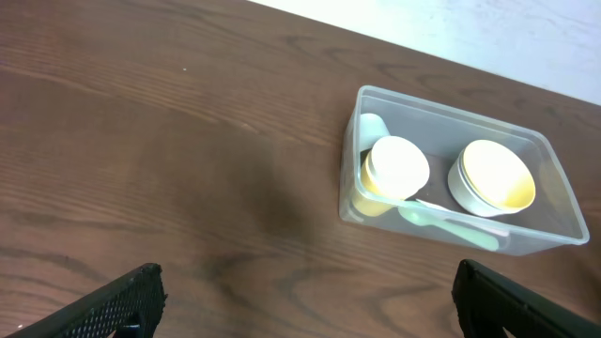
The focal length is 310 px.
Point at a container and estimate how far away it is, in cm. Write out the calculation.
Location: (441, 128)
Edges: (454, 243), (482, 117)
Size in the image = √((482 - 454)² + (243 - 117)²) = 129 px
Real size ≈ 19.6 cm
Depth = focal length × real size / size in the image = 310 × 19.6 / 129 = 47.1 cm
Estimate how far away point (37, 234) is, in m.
0.330
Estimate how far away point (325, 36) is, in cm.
64.0
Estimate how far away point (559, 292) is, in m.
0.446
